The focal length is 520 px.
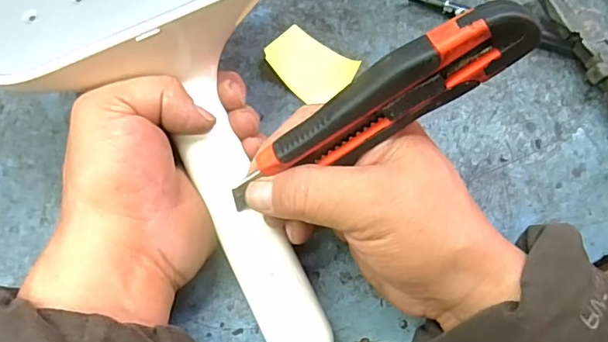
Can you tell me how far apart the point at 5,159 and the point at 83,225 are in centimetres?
14.2

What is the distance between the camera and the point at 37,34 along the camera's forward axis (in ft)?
0.805

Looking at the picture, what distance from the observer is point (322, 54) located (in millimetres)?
352

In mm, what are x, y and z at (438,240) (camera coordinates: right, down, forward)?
(61, 31, 232)

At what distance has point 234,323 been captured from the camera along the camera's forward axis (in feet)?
0.983

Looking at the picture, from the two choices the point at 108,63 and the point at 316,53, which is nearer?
the point at 108,63

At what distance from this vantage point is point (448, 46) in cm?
21.6

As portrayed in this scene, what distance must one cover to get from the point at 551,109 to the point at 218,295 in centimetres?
25.2

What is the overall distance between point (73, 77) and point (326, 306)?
0.597ft

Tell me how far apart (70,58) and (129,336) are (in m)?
0.127

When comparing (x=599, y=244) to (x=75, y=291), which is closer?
(x=75, y=291)

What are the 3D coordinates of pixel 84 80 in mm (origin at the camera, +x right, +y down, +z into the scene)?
(-106, -44, 252)

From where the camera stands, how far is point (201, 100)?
28.4cm

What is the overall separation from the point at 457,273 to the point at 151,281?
0.143 metres

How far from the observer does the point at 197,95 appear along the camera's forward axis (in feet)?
0.929

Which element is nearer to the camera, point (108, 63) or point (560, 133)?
point (108, 63)

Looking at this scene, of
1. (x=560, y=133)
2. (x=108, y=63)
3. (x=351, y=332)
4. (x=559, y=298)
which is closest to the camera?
(x=559, y=298)

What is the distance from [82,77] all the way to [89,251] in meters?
0.083

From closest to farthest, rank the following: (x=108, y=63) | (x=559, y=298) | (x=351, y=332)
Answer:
(x=559, y=298) → (x=108, y=63) → (x=351, y=332)

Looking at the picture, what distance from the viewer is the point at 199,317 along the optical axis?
0.987ft

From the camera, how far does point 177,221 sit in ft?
0.844

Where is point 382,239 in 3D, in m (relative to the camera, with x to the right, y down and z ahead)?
(0.036, 0.030, 0.233)

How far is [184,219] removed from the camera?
260 mm
